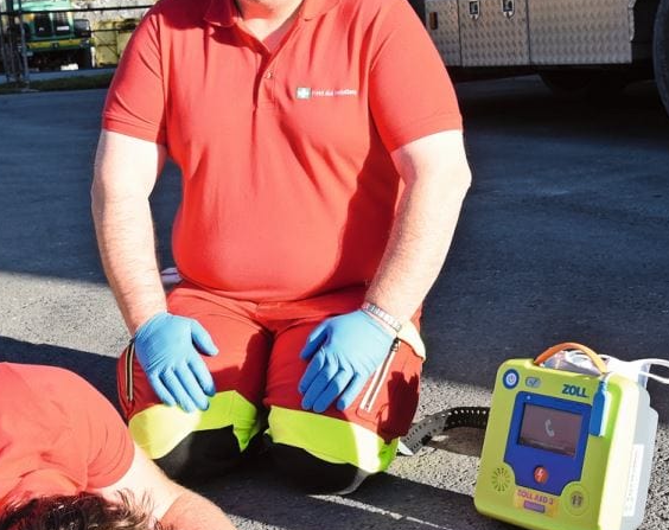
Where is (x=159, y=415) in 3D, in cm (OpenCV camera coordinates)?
(-43, 37, 302)

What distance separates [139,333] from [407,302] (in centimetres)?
66

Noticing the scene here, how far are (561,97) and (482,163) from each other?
391 centimetres

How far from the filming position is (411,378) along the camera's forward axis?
3070 millimetres

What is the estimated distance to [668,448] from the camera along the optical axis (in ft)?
10.2

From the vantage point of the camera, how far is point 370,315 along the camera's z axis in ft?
9.62

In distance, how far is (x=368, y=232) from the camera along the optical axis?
3225 mm

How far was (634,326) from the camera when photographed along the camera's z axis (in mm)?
4054

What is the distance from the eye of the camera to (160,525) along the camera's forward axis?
6.94ft

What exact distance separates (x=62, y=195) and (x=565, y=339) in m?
4.35

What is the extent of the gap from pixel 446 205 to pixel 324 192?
0.33 metres

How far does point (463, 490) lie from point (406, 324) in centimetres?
42

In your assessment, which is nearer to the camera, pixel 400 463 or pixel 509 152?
pixel 400 463

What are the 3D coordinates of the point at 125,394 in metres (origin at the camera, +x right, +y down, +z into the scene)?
(-0.54, 0.33, 3.16)

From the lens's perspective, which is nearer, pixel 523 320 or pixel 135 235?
pixel 135 235

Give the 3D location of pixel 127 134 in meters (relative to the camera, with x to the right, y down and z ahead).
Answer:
(-0.54, -0.34, 3.21)

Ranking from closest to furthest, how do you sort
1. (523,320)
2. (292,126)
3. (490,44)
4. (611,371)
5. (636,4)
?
1. (611,371)
2. (292,126)
3. (523,320)
4. (636,4)
5. (490,44)

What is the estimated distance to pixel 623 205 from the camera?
5.92 m

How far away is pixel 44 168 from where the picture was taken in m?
8.75

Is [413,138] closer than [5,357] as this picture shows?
Yes

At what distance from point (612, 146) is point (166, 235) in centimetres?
320

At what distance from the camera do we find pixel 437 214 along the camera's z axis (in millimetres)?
2983

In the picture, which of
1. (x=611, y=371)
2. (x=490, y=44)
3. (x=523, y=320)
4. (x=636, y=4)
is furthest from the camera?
(x=490, y=44)
